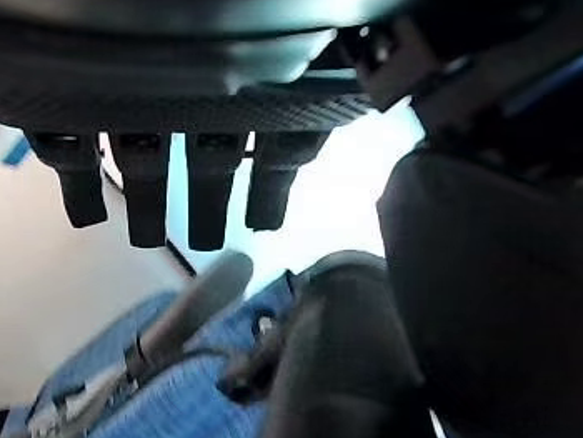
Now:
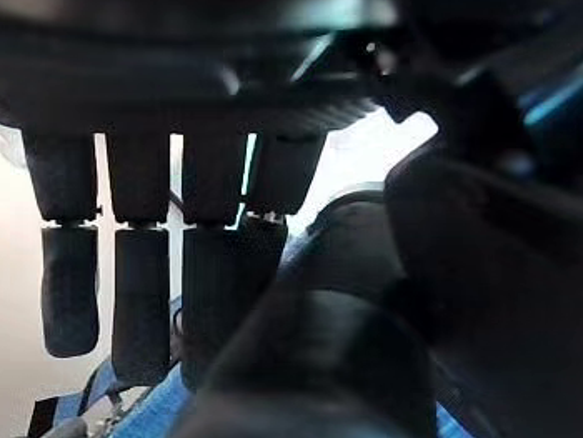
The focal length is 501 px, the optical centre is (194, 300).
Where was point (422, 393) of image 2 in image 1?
on the gripper
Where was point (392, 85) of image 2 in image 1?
on the gripper
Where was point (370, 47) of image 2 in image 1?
on the gripper
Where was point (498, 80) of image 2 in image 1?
on the gripper
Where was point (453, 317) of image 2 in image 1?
on the gripper
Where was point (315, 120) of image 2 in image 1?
on the gripper
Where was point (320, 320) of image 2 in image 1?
on the gripper
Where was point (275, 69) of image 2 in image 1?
on the gripper
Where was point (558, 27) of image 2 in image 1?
on the gripper
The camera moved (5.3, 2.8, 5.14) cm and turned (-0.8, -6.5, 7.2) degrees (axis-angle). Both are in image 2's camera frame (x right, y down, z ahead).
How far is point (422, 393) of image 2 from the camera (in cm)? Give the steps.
In image 1: it moves with the camera, so can't triangulate
Depth by eye ≈ 6.3 cm
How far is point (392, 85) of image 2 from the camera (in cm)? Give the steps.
In image 1: it moves with the camera, so can't triangulate
Depth by eye ≈ 6.3 cm
